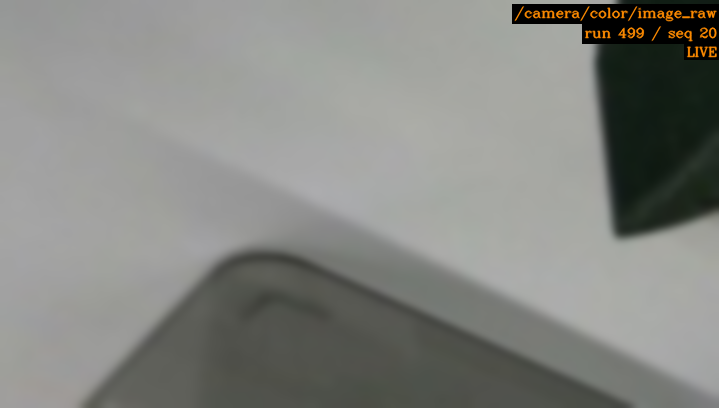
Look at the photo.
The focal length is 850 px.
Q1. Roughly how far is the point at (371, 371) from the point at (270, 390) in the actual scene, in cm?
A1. 3.6

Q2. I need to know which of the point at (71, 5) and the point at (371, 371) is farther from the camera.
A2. point at (371, 371)

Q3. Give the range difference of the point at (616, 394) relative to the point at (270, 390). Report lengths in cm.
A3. 9.2

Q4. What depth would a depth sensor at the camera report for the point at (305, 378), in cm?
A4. 22.0

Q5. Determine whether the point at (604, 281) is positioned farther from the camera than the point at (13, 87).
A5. Yep

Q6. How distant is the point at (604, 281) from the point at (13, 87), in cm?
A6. 17.3

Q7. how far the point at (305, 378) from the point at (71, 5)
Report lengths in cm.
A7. 10.8

